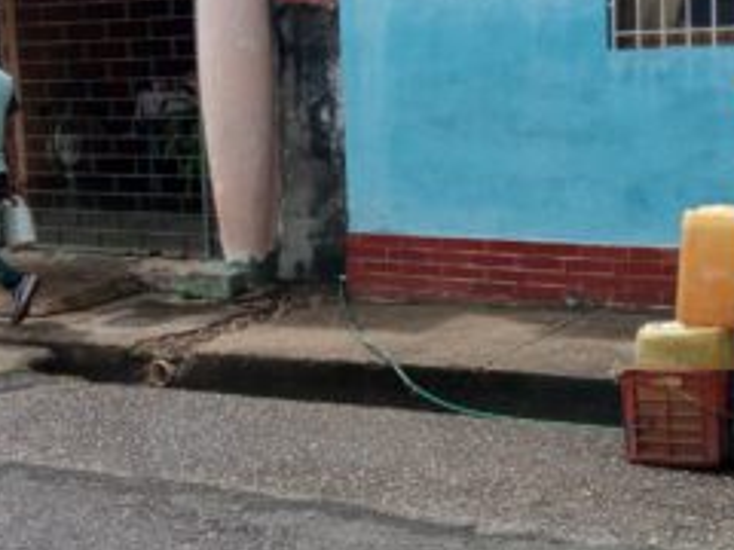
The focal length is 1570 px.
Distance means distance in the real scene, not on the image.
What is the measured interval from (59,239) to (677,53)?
4.71 metres

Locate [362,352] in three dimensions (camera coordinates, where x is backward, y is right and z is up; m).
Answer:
(-7.76, -0.02, -0.39)

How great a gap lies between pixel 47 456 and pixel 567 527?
2.35 metres

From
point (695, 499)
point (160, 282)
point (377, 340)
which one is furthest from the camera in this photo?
point (160, 282)

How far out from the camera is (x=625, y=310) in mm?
8250

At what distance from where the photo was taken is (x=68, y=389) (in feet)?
25.8

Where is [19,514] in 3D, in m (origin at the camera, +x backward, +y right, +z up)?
(-5.70, -1.26, -0.87)

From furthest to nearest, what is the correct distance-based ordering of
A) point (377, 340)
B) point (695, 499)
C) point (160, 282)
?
point (160, 282), point (377, 340), point (695, 499)

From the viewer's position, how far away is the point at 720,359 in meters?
5.91

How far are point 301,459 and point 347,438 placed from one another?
0.39m

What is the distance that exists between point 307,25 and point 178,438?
3266 mm

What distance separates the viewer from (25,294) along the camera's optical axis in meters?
9.01

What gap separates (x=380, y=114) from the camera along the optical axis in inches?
348

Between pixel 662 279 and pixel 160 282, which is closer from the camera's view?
pixel 662 279

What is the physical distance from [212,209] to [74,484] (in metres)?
4.00

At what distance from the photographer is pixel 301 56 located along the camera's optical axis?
9.29 m

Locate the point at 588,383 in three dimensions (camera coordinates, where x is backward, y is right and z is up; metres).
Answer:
(-6.95, 0.98, -0.48)

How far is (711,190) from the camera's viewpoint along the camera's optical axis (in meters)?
7.89

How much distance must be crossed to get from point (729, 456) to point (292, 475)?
1.70m

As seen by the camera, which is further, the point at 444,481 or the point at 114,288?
the point at 114,288

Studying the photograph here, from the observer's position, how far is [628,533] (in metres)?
5.30

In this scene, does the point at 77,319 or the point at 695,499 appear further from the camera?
the point at 77,319

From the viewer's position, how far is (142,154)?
410 inches
